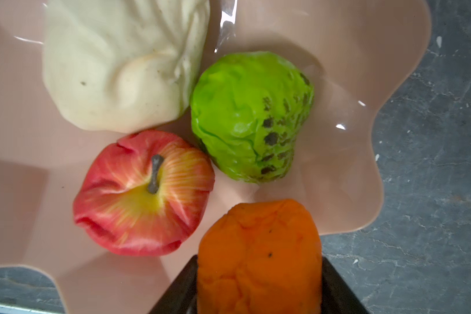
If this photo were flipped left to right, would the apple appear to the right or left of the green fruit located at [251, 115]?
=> Right.
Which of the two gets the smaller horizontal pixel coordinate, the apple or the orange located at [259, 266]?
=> The apple.
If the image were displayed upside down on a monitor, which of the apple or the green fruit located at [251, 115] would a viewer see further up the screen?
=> The apple.
